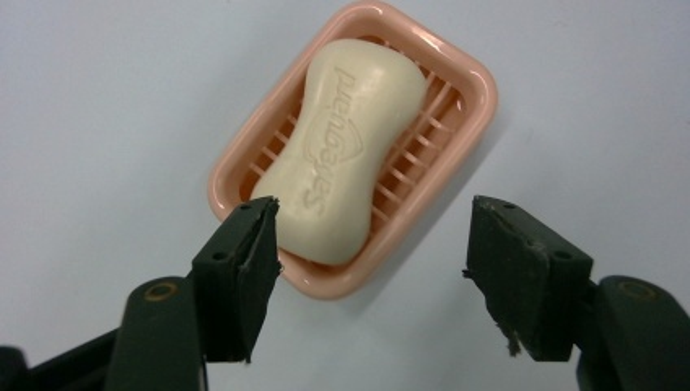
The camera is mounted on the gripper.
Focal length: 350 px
pink ribbed plastic soap dish (x, y) ... (x=467, y=123)
shallower of the spot at pixel (x=417, y=131) and the spot at pixel (x=160, y=237) ... the spot at pixel (x=417, y=131)
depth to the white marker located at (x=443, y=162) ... not in this picture
